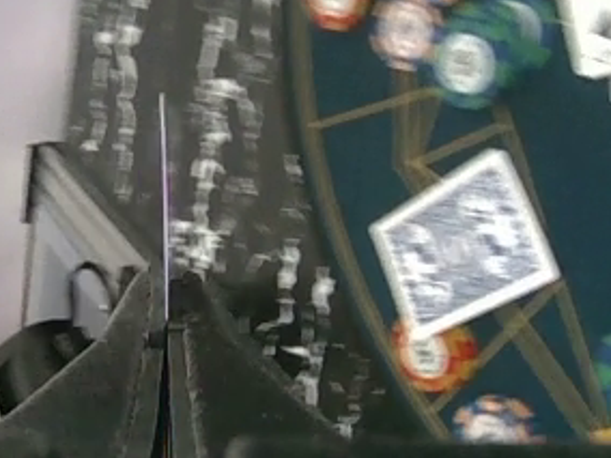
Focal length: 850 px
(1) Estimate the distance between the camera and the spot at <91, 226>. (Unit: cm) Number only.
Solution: 77.1
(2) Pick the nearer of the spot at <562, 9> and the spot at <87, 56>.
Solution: spot at <562, 9>
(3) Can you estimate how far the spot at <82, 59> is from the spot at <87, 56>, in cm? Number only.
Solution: 0.7
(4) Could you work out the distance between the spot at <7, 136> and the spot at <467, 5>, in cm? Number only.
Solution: 56.5
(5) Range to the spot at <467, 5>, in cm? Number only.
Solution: 39.6
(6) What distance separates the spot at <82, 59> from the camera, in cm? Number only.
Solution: 73.4
